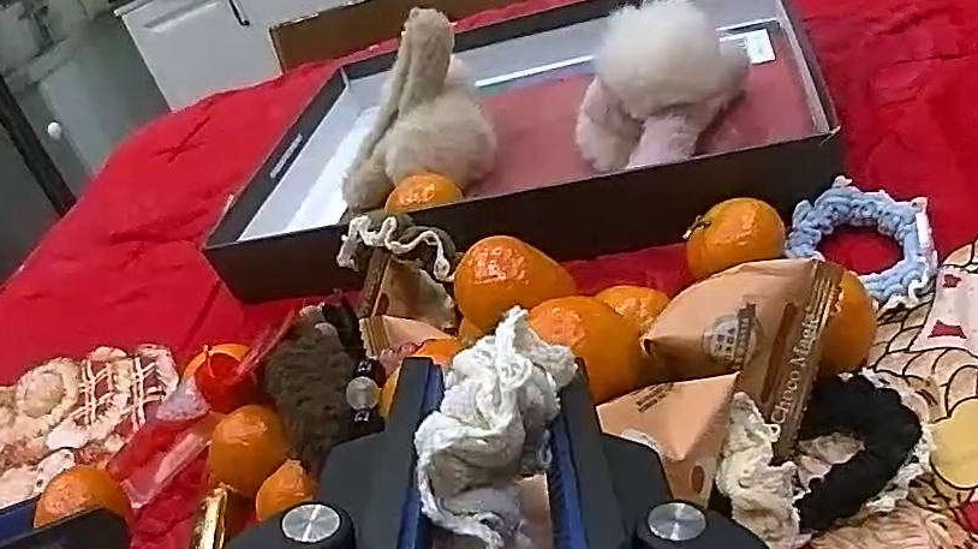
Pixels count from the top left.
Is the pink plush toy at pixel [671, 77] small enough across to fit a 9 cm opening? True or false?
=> True
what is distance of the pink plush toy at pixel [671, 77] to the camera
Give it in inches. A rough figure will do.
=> 12 in
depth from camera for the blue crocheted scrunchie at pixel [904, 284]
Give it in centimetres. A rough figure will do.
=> 22 cm
